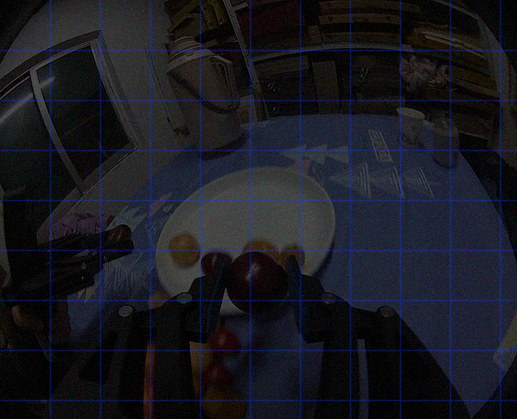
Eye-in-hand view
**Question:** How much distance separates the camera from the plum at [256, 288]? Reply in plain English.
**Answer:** Maybe 10.6cm.

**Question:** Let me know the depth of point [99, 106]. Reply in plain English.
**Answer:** Estimated at 97.3cm.

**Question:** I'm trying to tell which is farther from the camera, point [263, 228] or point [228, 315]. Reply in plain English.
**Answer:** Point [263, 228] is further away.

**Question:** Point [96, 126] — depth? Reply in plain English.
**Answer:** Maybe 100.7cm.

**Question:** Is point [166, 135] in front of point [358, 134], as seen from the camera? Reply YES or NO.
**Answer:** NO

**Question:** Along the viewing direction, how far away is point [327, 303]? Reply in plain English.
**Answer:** The camera is 7.1cm from point [327, 303].

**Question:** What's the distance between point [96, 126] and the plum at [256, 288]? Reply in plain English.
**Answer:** I get 162.5cm.

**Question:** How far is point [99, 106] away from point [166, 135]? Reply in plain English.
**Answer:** Approximately 65.1cm.

